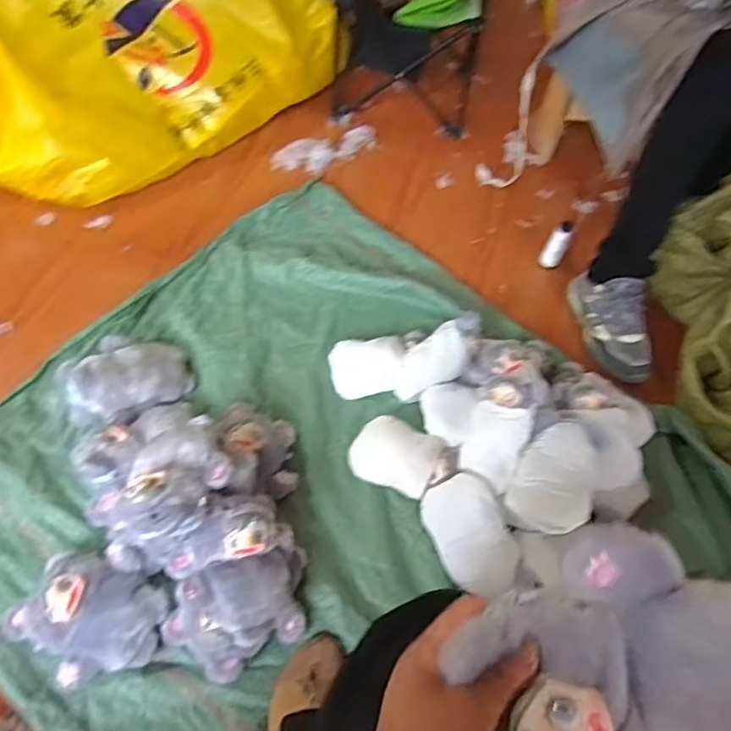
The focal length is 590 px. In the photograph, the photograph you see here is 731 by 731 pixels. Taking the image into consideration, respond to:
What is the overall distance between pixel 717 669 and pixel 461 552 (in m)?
0.593

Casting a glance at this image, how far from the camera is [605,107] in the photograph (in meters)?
1.068

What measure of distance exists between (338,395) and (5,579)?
564 millimetres

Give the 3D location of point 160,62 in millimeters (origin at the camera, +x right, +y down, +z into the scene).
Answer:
(-441, -652, 1263)

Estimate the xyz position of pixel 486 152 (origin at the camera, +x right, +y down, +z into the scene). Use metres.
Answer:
(0.292, -0.511, 1.412)

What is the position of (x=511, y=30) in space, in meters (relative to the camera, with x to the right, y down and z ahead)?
(0.446, -1.025, 1.797)

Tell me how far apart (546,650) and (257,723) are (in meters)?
0.591

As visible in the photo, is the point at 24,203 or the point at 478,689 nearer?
the point at 478,689

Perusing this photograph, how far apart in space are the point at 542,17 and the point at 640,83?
0.923 metres

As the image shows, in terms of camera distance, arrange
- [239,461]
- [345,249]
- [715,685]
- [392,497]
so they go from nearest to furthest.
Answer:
[715,685] → [239,461] → [392,497] → [345,249]

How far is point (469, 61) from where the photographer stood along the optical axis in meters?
1.502

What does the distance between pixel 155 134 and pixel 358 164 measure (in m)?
0.443

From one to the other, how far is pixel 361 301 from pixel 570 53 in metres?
0.622

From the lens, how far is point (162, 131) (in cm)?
126.9

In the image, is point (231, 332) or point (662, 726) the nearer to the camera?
point (662, 726)

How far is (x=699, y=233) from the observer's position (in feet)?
3.765

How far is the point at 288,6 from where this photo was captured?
1.335m

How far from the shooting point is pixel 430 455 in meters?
0.938

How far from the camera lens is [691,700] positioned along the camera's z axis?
0.285 meters

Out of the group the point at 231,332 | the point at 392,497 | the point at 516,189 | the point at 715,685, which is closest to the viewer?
the point at 715,685

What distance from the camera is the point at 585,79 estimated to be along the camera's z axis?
1096 millimetres

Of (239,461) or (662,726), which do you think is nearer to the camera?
(662,726)

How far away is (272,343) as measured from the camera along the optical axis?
1091 millimetres
